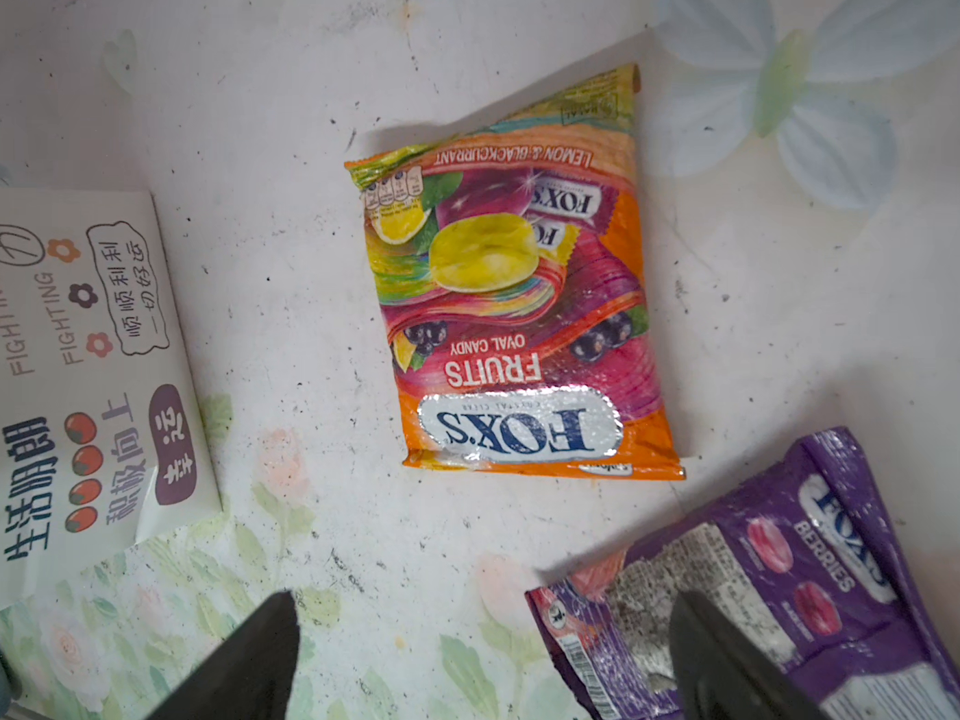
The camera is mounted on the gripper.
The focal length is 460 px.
Seen from the camera, would moving leftward make the gripper's sideways miss of the purple snack packet at x=791, y=555 worse?
Answer:
yes
In a horizontally flipped copy of this photo, is the purple snack packet at x=791, y=555 to the right or left of the small packet at x=503, y=240?
Answer:
left
